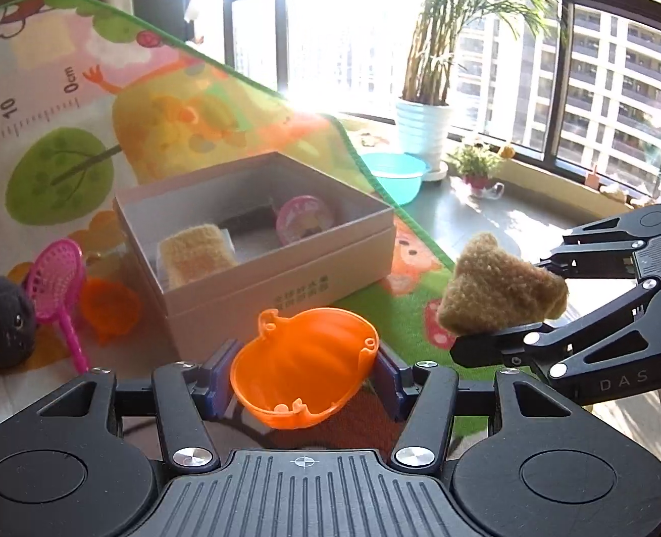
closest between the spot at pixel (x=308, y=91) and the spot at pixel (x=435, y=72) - The spot at pixel (x=435, y=72).
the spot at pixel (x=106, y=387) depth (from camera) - 77 mm.
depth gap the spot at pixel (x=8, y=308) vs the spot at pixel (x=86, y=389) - 124 mm.
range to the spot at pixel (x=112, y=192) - 425 mm.
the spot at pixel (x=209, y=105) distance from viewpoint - 515 mm.
